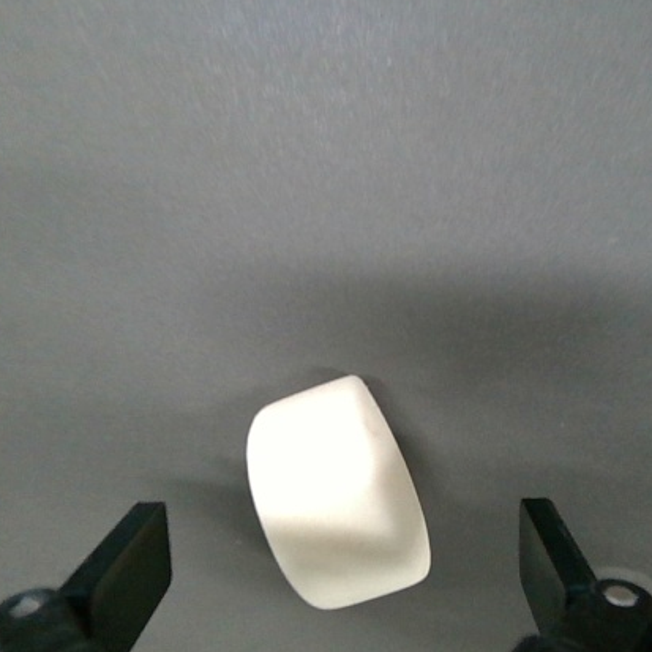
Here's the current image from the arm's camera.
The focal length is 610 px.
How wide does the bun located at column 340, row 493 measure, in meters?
Close to 0.041 meters.
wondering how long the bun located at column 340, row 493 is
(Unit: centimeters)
That's around 5.8 centimeters.
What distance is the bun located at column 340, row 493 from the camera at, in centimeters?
It's about 15.4 centimeters away.
